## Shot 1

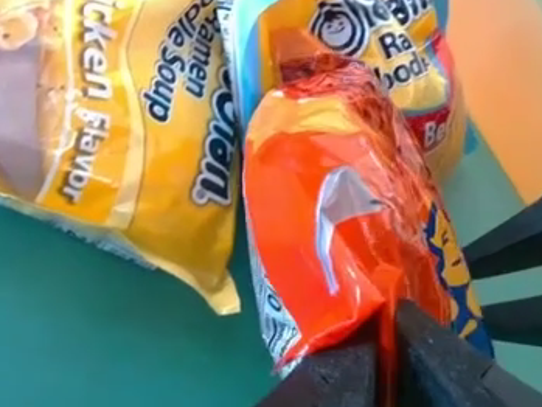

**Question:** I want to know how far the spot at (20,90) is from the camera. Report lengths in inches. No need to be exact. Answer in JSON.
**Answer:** {"value_in": 5}

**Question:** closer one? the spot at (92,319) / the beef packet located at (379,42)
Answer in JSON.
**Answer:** {"value": "spot at (92,319)"}

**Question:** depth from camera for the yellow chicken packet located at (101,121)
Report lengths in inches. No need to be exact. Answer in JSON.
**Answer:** {"value_in": 5}

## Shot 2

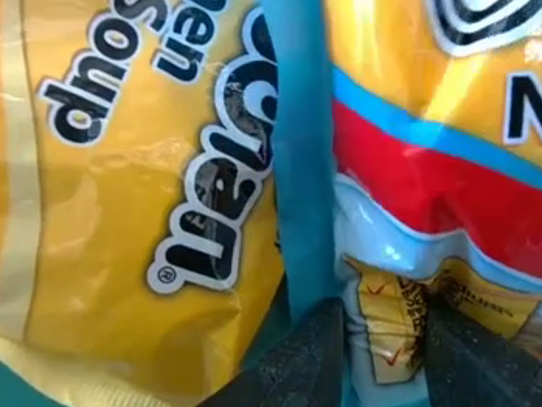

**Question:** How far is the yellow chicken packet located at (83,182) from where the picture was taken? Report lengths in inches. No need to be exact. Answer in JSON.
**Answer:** {"value_in": 3}

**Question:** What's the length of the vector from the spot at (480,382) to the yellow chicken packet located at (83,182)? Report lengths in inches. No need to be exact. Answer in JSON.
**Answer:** {"value_in": 3}

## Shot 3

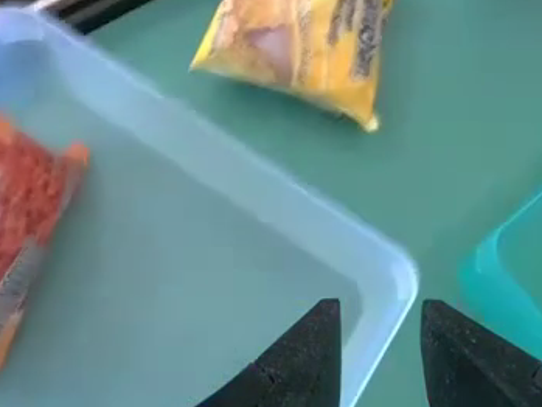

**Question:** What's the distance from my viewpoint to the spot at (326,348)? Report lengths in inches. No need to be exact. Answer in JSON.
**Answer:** {"value_in": 3}

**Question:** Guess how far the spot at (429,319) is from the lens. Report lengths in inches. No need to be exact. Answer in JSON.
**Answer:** {"value_in": 4}

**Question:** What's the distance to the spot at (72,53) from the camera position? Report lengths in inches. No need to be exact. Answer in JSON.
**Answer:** {"value_in": 12}

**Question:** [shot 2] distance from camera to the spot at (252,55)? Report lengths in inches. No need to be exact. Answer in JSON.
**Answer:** {"value_in": 4}

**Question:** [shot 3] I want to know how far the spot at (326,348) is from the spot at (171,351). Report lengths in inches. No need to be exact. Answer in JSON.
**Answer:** {"value_in": 9}

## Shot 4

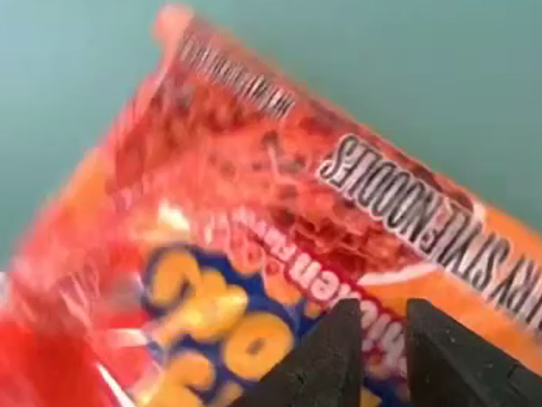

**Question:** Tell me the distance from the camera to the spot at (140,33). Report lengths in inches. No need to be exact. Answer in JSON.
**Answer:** {"value_in": 7}

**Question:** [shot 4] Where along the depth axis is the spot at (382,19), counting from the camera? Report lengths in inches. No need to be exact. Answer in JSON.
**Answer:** {"value_in": 6}

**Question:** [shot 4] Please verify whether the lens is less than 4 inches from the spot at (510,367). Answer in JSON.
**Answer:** {"value": true}

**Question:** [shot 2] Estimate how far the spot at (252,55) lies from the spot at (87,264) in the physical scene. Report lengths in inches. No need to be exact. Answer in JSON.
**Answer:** {"value_in": 2}

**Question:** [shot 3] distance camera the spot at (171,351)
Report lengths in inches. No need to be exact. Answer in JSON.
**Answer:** {"value_in": 11}

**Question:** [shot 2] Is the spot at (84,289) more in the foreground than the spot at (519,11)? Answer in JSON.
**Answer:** {"value": false}

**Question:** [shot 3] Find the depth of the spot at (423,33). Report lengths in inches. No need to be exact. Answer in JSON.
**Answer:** {"value_in": 15}

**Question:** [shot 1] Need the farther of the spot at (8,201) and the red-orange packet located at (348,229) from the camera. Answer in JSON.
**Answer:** {"value": "spot at (8,201)"}

